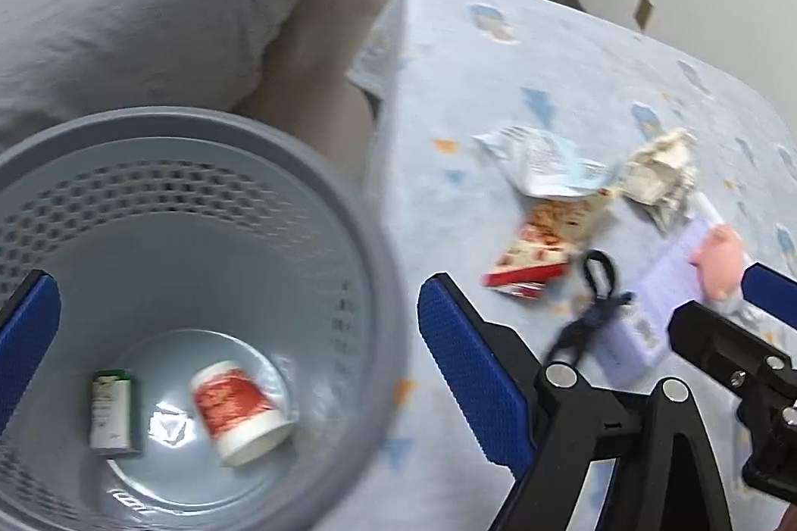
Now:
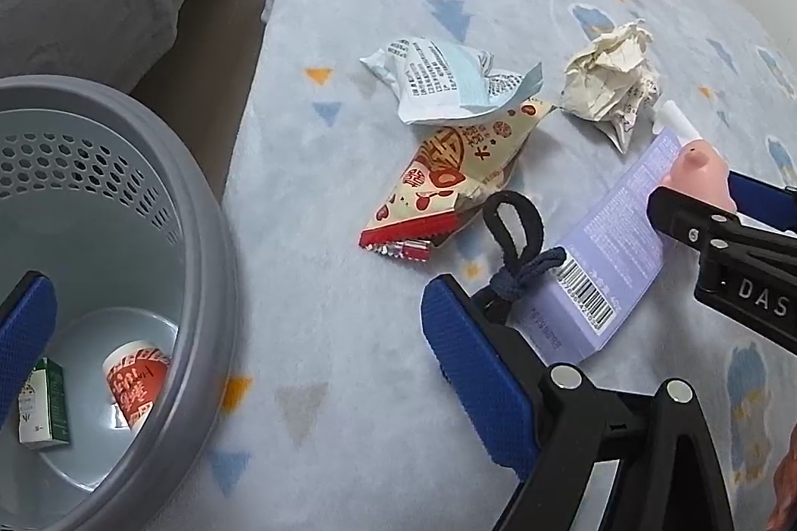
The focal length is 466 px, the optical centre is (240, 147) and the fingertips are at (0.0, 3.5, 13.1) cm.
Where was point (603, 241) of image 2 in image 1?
[652, 292]
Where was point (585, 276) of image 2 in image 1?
[641, 316]
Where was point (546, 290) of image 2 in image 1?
[616, 323]
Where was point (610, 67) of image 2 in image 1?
[663, 163]
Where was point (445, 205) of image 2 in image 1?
[555, 258]
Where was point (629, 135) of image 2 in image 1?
[670, 217]
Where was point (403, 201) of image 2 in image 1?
[522, 253]
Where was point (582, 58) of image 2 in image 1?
[642, 154]
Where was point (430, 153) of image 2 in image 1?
[537, 219]
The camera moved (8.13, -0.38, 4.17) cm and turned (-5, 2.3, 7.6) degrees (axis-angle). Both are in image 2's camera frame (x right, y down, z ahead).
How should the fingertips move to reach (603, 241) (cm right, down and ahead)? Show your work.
Same point in image 1: (652, 292)
Lens distortion: too large to triangulate
Depth by eye ≈ 14.3 cm
Right of the camera ≈ 14.6 cm
Down from the camera ≈ 3.8 cm
From the fingertips = (right, down, depth) - fingertips = (14.6, 3.8, 14.3) - (0.0, 3.5, 13.1) = (14.6, 0.3, 1.2) cm
Between the fingers? no
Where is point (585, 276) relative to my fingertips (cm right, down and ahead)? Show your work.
Same point in image 1: (641, 316)
Lens distortion: too large to triangulate
Depth by eye ≈ 13.6 cm
Right of the camera ≈ 13.1 cm
Down from the camera ≈ 4.9 cm
From the fingertips = (right, down, depth) - fingertips = (13.1, 4.9, 13.6) - (0.0, 3.5, 13.1) = (13.1, 1.4, 0.5) cm
Between the fingers? no
